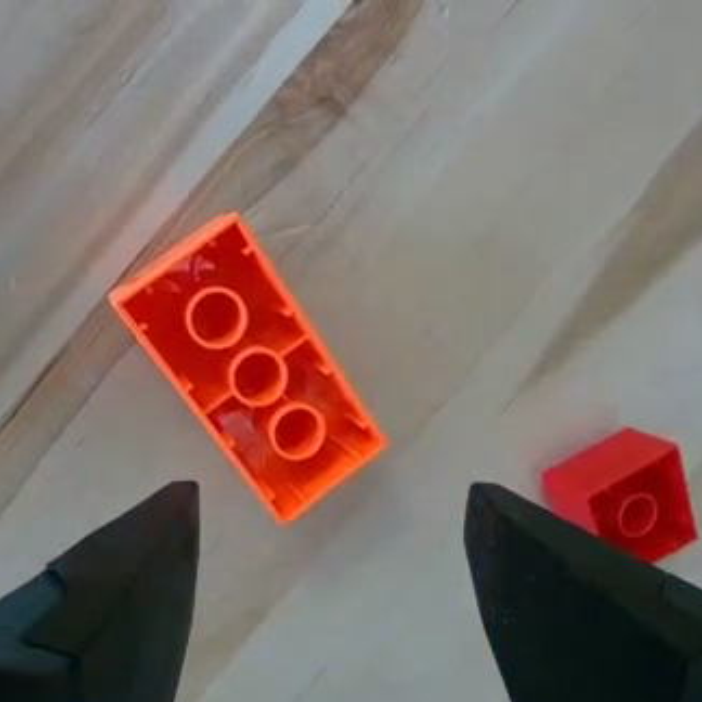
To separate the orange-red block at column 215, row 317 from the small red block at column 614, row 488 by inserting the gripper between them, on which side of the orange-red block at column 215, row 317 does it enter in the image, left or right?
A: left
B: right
B: right
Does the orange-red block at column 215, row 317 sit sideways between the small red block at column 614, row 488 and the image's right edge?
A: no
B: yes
A: no
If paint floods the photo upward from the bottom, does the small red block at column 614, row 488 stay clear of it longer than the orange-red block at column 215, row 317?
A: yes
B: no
B: no
